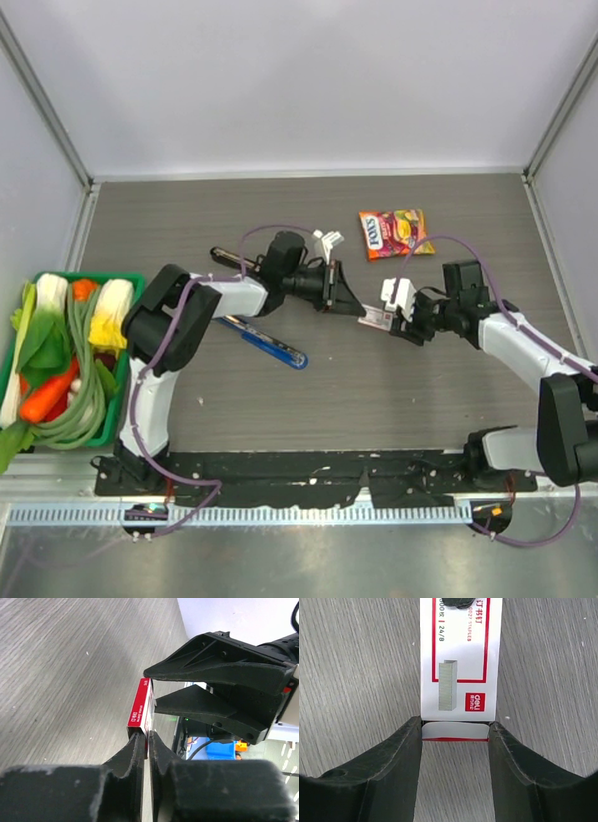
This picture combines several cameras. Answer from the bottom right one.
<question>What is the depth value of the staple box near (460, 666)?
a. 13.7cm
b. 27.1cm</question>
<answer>a</answer>
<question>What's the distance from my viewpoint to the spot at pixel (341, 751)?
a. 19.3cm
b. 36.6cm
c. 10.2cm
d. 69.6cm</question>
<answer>a</answer>
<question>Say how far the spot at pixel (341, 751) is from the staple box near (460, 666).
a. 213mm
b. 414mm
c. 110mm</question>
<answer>c</answer>
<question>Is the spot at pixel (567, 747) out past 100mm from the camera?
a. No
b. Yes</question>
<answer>b</answer>
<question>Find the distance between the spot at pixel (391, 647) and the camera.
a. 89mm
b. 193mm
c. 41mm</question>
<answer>b</answer>
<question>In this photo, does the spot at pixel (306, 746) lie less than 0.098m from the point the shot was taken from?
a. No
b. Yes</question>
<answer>a</answer>
